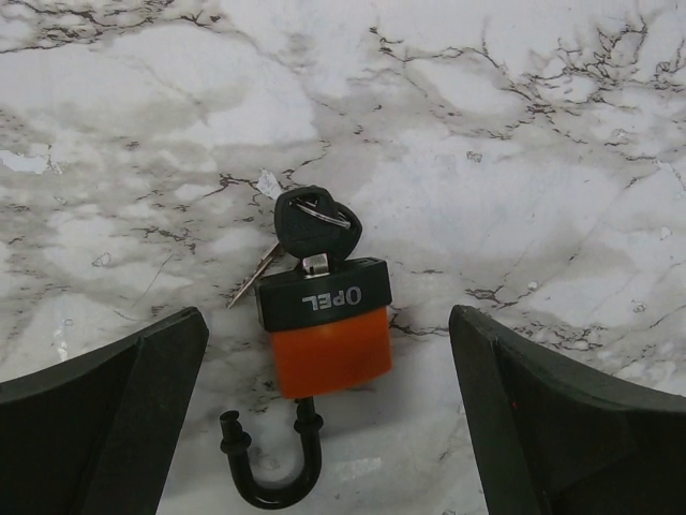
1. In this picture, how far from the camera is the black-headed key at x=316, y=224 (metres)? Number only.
0.141
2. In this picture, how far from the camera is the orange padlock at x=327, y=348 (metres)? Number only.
0.140
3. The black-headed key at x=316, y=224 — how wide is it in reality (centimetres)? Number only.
2.2
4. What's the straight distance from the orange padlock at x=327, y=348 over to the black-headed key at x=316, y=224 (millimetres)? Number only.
41
